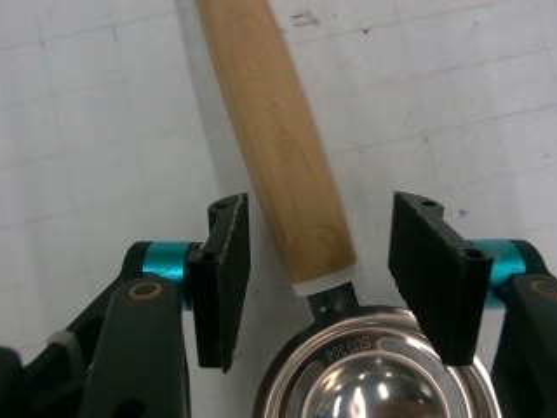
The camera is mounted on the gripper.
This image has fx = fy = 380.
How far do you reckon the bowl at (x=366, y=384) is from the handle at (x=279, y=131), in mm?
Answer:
72
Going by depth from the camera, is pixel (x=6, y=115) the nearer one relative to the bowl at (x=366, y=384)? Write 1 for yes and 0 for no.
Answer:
0
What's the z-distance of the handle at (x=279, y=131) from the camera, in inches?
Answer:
4.2
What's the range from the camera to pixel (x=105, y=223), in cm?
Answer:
12.5
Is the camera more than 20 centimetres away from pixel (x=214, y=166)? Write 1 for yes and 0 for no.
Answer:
0
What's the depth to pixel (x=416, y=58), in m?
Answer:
0.128
